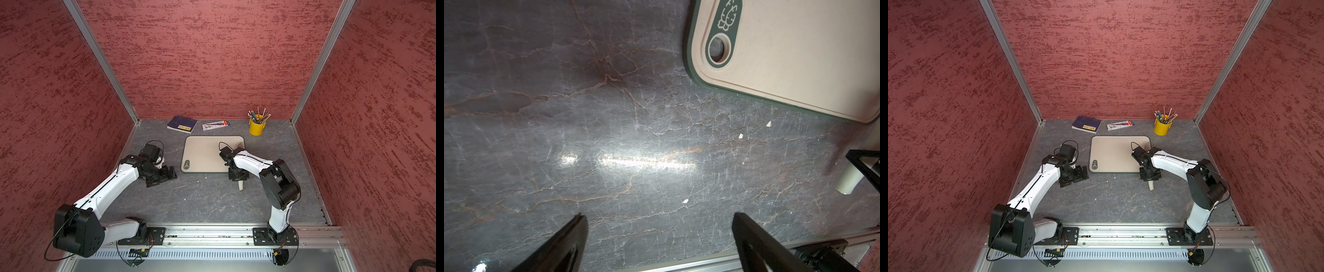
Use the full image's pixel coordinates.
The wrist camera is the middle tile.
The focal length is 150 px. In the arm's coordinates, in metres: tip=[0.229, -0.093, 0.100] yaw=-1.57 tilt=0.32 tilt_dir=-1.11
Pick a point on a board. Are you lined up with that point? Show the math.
Board: pixel (797, 59)
Where the gripper would land: (638, 154)
Gap right in the image: about 0.204 m
Gap up in the image: about 0.101 m
Image right, in the arm's axes = (cos(yaw), sin(yaw)) = (cos(-1.57), sin(-1.57)) = (0.001, -1.000)
Image up, in the arm's axes = (-sin(yaw), cos(yaw)) = (1.000, 0.001)
Move = gap right * image right + gap up * image up = 0.204 * (0.001, -1.000) + 0.101 * (1.000, 0.001) = (0.101, -0.204) m
New position = tip + move = (0.229, -0.093) + (0.101, -0.204) = (0.330, -0.297) m
Distance to move = sqrt(0.101^2 + (-0.204)^2) = 0.228 m
Lined up (within 0.02 m)? 0.228 >= 0.02, so no
